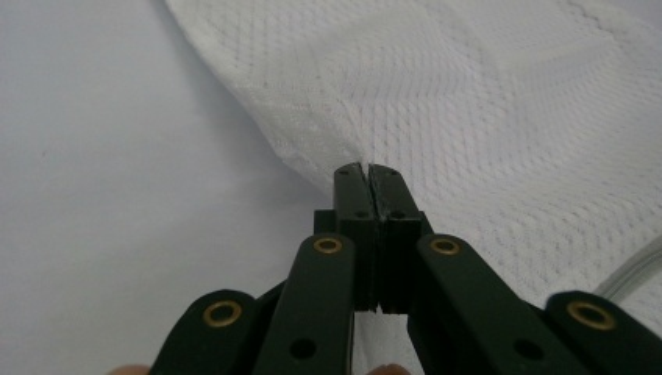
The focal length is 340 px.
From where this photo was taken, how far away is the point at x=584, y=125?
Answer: About 20.3 centimetres.
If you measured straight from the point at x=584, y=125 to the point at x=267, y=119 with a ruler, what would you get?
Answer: Approximately 18.9 centimetres.
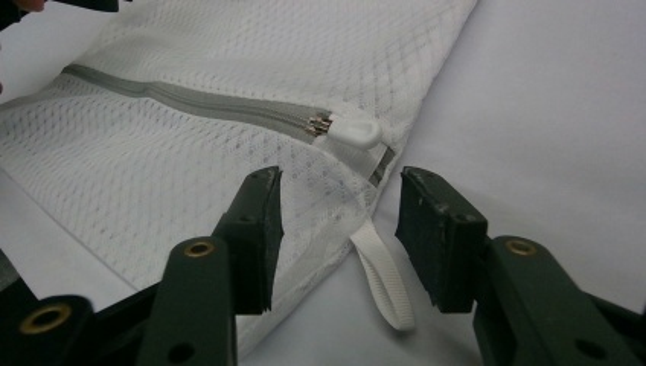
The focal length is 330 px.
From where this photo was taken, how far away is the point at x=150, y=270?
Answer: About 13.9 centimetres.
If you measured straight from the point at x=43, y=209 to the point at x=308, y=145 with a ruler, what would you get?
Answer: Approximately 16.8 centimetres.
